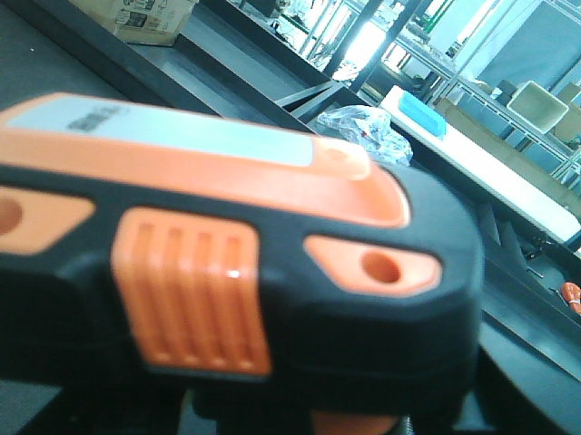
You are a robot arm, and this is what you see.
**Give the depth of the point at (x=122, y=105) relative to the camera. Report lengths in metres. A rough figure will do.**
From the lens, the point at (x=122, y=105) is about 0.09m away.

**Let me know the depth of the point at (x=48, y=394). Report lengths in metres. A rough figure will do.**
From where the picture was taken, the point at (x=48, y=394) is about 0.35m away.

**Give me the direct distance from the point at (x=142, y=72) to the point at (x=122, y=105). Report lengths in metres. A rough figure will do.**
The estimated distance from the point at (x=122, y=105) to the point at (x=142, y=72) is 0.69m.

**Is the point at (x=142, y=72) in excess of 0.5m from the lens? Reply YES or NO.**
YES

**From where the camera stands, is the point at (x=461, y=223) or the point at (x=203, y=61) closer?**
Between the point at (x=461, y=223) and the point at (x=203, y=61), the one that comes first in depth is the point at (x=461, y=223).

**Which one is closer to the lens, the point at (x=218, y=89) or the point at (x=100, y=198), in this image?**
Of the point at (x=218, y=89) and the point at (x=100, y=198), the shallower in depth is the point at (x=100, y=198).

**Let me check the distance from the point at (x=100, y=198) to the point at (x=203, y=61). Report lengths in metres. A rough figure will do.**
Measured in 3D, the distance from the point at (x=100, y=198) to the point at (x=203, y=61) is 1.00m.

